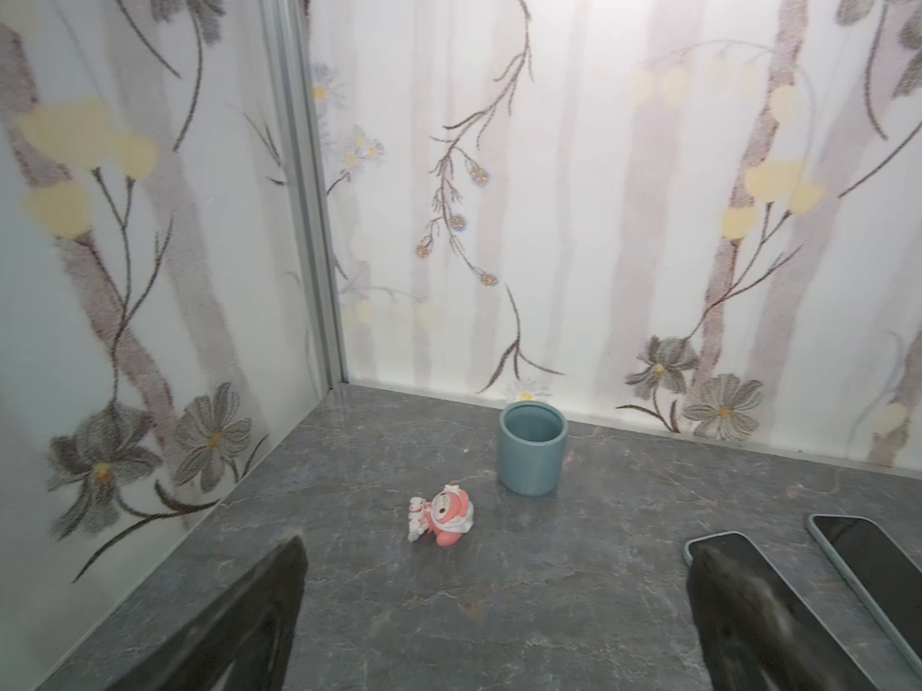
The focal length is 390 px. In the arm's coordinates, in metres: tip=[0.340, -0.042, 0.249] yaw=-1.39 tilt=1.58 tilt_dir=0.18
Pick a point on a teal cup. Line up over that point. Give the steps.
Teal cup: at (530, 423)
Spot straight below the gripper: below the picture
Gap right in the picture ≈ 0.062 m
Gap up in the picture ≈ 0.308 m
Picture right, in the arm's axes = (cos(yaw), sin(yaw)) = (cos(-1.39), sin(-1.39)) = (0.180, -0.984)
Picture up, in the arm's axes = (-sin(yaw), cos(yaw)) = (0.984, 0.180)
Move = gap right · picture right + gap up · picture up = 0.062 · (0.180, -0.984) + 0.308 · (0.984, 0.180) = (0.314, -0.006) m
Goal = tip + move = (0.340, -0.042) + (0.314, -0.006) = (0.654, -0.048) m
Length of the move = √(0.314² + (-0.006)²) = 0.314 m
Already lined up (within 0.02 m)? 0.314 ≥ 0.02, so no
